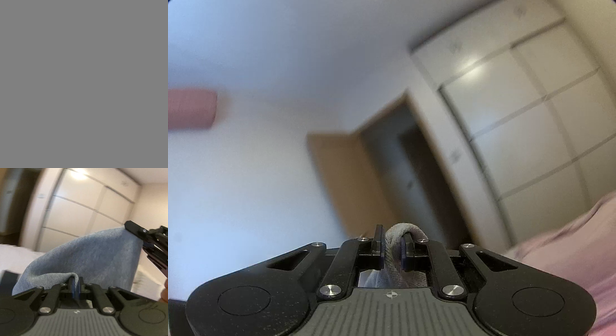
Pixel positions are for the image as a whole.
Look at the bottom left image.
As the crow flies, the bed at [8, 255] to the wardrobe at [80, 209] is 1.43 meters.
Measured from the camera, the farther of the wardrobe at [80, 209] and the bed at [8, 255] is the wardrobe.
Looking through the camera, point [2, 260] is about 0.73 meters away.
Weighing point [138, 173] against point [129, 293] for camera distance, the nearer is point [129, 293].
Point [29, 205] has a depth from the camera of 1.58 meters.
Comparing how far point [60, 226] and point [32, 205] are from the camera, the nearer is point [32, 205].
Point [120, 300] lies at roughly 0.07 meters from the camera.
